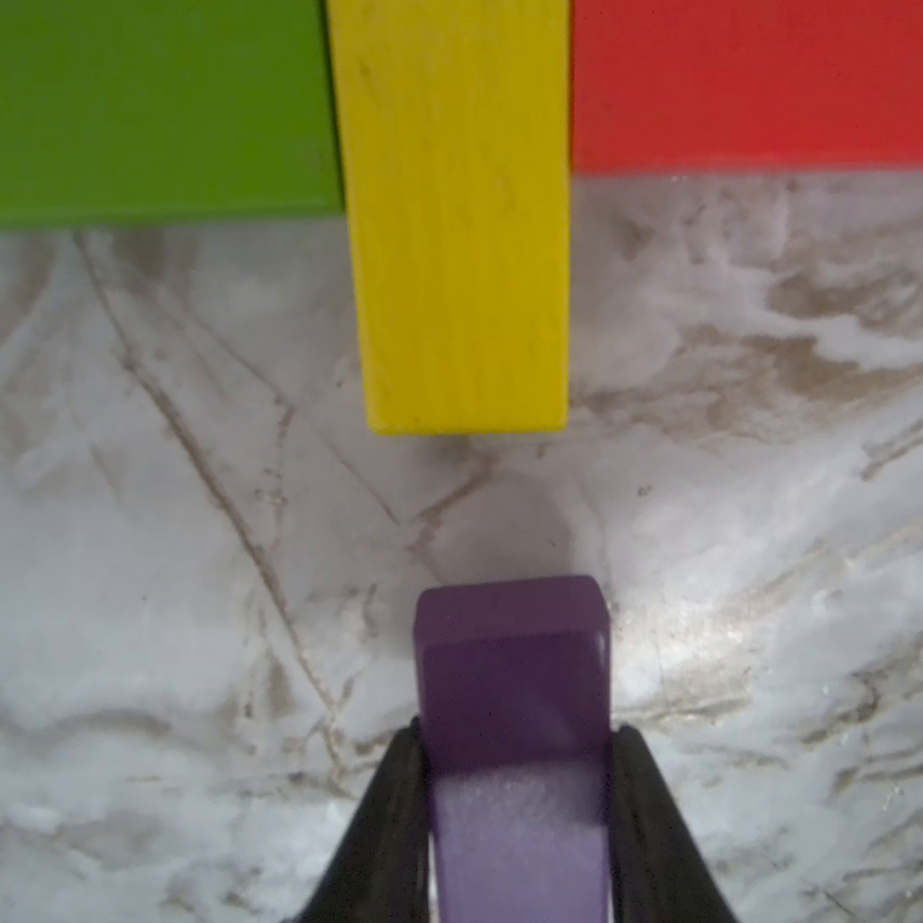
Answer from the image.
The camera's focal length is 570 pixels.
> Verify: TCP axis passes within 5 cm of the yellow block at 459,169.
no
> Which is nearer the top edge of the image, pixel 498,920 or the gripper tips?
the gripper tips
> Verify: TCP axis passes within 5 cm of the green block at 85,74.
no
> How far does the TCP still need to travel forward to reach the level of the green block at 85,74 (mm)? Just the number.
18
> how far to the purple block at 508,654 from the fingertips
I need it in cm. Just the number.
2.3
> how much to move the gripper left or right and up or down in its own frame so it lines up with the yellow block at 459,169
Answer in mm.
7 left, then 83 up
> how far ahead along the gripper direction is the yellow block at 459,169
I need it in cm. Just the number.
1.5
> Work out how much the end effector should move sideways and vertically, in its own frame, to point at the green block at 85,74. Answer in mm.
52 left, then 93 up
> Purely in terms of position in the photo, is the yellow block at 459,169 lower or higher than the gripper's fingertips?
higher
